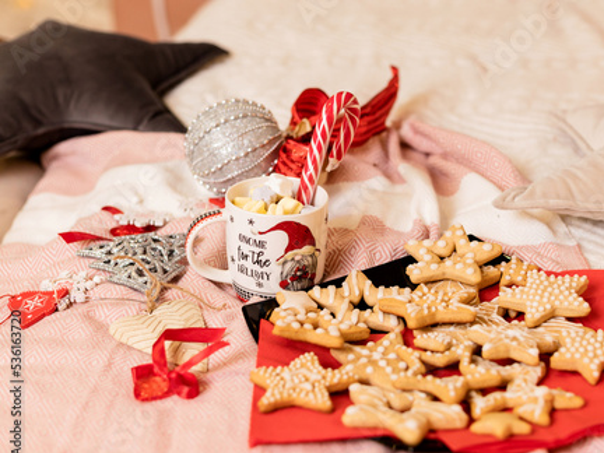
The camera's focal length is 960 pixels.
is the ceramic mug seen at (266, 245) thinner than 2 in across
Reply YES or NO.
=> NO
From the red and white striped candy cane seen at (325, 140), how far is the tree shaped cookie seen at (401, 417) (inches)?
=> ~10.3 in
Pick the nearer of the tree shaped cookie seen at (401, 417) and the ceramic mug seen at (266, 245).
=> the tree shaped cookie
